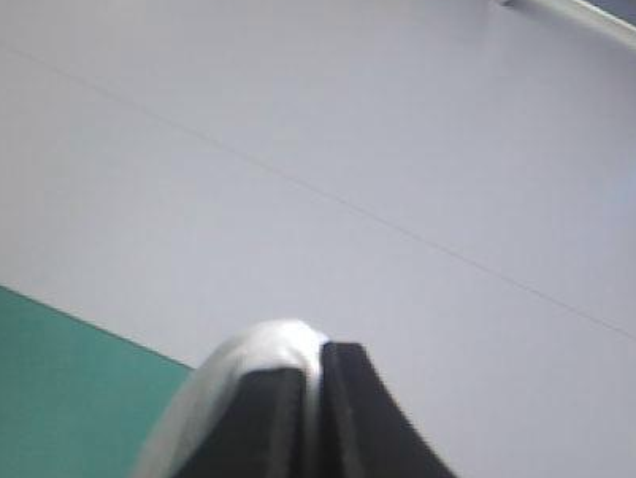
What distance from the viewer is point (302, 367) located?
0.11 metres

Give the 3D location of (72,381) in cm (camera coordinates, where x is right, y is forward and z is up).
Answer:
(-22.0, 70.7, -12.7)

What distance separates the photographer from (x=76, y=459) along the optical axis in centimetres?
65.8

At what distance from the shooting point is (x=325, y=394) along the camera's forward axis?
104mm

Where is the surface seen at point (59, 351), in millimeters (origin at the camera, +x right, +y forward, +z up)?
(-238, 724, -103)

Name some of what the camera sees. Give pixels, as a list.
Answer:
- T-shirt (221, 389)

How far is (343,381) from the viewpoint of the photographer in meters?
0.10

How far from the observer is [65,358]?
28.49 inches

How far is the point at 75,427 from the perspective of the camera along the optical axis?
2.220 feet

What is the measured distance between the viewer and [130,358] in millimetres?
756

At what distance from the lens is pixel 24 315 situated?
2.415 ft
